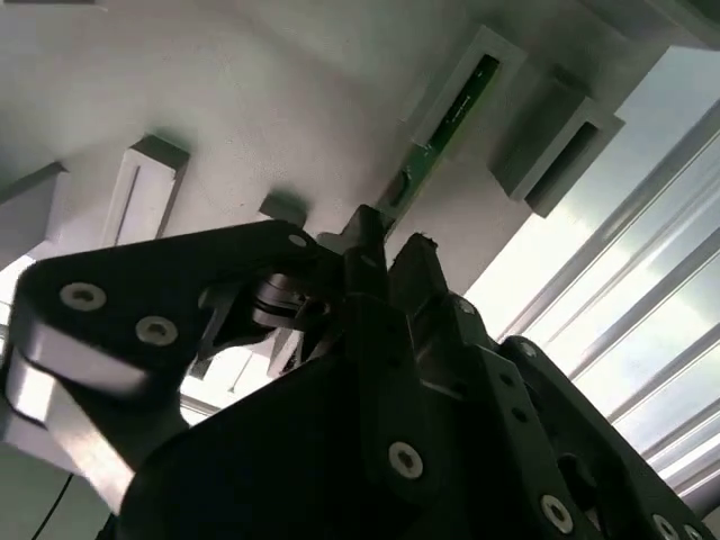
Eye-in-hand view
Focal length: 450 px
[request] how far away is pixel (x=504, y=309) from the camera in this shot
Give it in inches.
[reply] 7.9 inches
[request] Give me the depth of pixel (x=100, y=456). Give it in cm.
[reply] 6.1 centimetres
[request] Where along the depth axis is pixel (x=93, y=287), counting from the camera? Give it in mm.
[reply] 70 millimetres
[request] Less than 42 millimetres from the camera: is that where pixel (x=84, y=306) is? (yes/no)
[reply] No
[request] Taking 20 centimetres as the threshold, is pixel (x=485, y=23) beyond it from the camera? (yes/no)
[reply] No
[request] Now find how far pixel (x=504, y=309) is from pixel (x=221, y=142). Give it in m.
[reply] 0.138 metres
